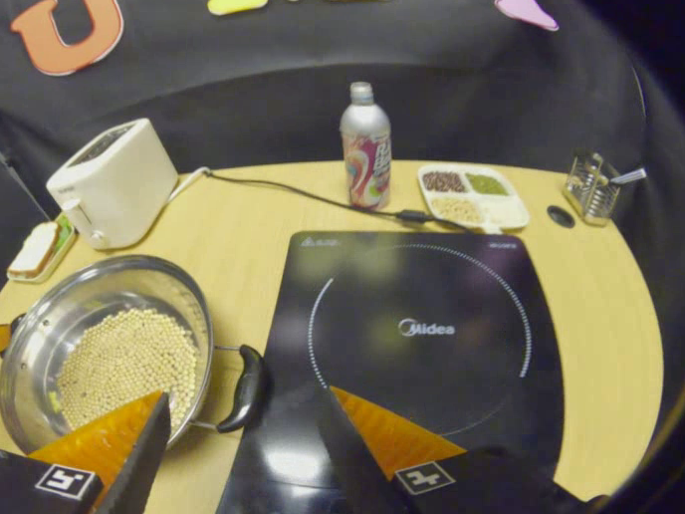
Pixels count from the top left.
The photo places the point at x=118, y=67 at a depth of 0.413 m.
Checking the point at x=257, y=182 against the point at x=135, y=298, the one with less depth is the point at x=135, y=298.
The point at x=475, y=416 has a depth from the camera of 0.206 m.
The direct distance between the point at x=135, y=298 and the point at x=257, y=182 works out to 0.331 m.
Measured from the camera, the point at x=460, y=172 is 0.510 m away.
